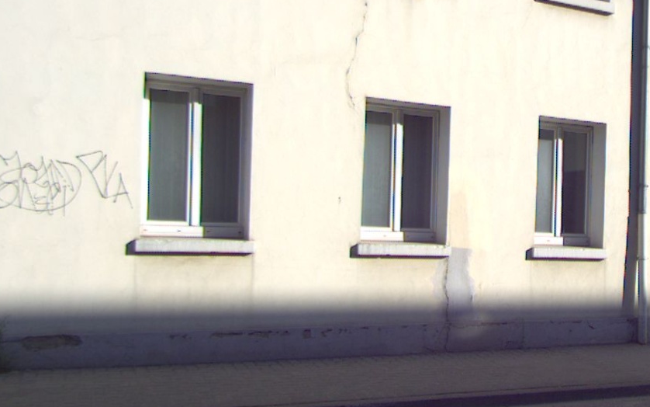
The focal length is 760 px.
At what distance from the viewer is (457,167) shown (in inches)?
344

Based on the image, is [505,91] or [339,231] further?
[505,91]

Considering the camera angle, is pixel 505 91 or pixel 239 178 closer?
pixel 239 178

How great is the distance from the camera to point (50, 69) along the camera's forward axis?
7.63 meters

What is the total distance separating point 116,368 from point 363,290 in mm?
2526

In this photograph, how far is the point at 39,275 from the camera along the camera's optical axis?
24.9 feet

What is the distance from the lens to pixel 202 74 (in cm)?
800

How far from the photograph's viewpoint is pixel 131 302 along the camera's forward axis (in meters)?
7.76

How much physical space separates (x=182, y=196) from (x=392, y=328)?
2563 mm

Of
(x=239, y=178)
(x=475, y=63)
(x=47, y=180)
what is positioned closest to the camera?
(x=47, y=180)

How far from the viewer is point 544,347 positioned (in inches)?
348

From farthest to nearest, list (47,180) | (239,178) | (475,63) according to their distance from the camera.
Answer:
(475,63)
(239,178)
(47,180)

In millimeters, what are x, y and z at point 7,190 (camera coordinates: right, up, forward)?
(-2748, 98, 7526)

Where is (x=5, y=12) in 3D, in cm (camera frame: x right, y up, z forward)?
(-276, 162, 757)

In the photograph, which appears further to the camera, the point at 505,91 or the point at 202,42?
the point at 505,91

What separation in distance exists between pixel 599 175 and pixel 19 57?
254 inches

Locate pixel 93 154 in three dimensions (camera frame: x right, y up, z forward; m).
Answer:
(-2.08, 0.42, 7.70)

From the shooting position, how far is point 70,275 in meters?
7.66

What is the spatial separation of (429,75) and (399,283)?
229 centimetres

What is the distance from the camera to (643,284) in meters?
9.48

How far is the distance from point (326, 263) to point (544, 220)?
300 centimetres

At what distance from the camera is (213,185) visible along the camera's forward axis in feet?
27.8

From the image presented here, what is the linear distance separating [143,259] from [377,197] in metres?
2.64
